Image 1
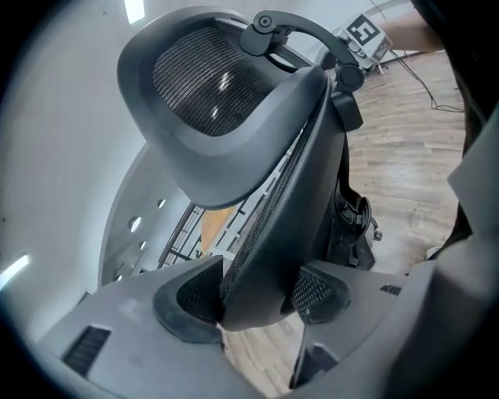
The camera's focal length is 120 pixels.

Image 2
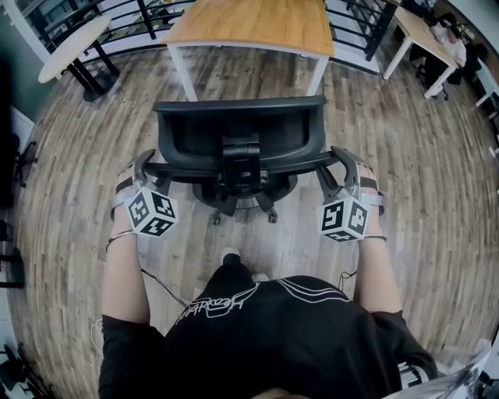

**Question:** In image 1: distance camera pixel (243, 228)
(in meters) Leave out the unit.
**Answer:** 2.21

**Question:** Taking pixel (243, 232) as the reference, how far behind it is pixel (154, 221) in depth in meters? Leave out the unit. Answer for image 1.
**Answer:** 2.72

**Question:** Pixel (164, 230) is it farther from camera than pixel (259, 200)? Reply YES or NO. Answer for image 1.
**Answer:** YES.

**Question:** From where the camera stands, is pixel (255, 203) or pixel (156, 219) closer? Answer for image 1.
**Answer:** pixel (255, 203)

